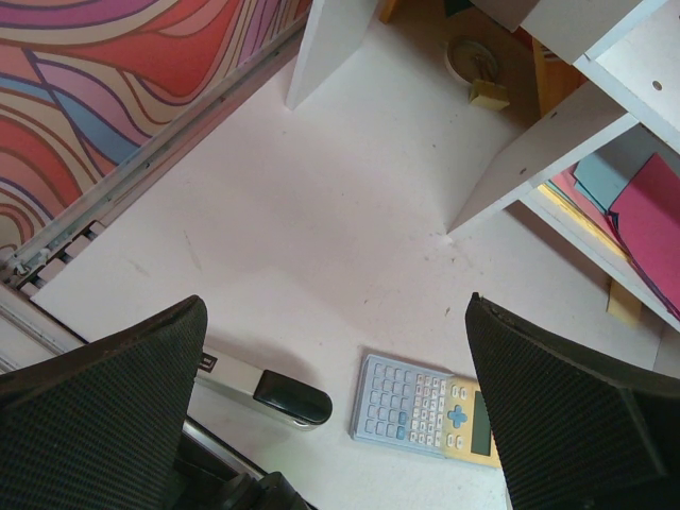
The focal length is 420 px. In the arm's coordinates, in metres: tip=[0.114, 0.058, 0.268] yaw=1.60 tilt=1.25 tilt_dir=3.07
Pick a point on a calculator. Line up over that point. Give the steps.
Calculator: pixel (414, 408)
Spot straight below the gripper: (257, 364)
Error right in the image ≈ 0.157 m
Error up in the image ≈ -0.034 m
Image right, in the arm's axes = (cos(yaw), sin(yaw)) = (cos(1.60), sin(1.60)) = (-0.029, 1.000)
Image up, in the arm's axes = (-sin(yaw), cos(yaw)) = (-1.000, -0.029)
Move = error right * image right + error up * image up = 0.157 * (-0.029, 1.000) + (-0.034) * (-1.000, -0.029) = (0.029, 0.158) m
Target = tip + move = (0.114, 0.058) + (0.029, 0.158) = (0.143, 0.216) m
Distance to move = sqrt(0.029^2 + 0.158^2) = 0.161 m
Lined up before moving (within 0.02 m)? 0.161 >= 0.02, so no
